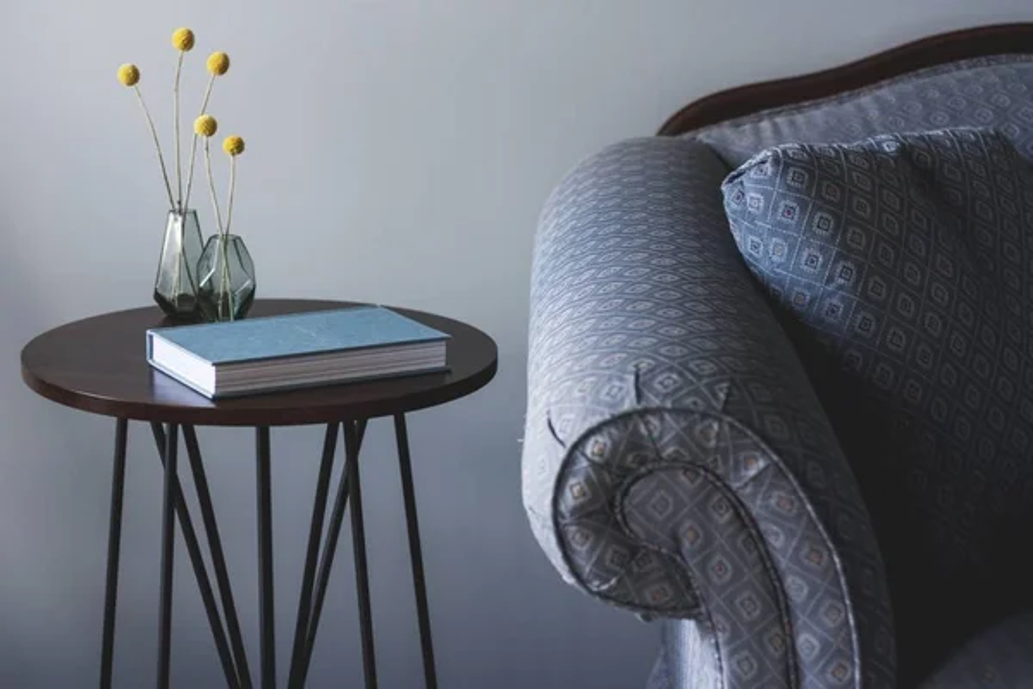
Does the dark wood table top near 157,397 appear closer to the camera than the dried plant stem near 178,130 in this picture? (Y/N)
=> Y
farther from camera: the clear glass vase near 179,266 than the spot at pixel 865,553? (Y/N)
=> Y
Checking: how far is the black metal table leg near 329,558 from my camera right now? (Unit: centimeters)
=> The depth is 219.7 centimeters.
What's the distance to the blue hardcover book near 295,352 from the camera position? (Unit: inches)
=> 76.1 inches from the camera.
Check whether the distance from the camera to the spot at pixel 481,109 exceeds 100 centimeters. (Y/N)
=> Y
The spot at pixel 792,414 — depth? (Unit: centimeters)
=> Estimated at 160.6 centimeters.
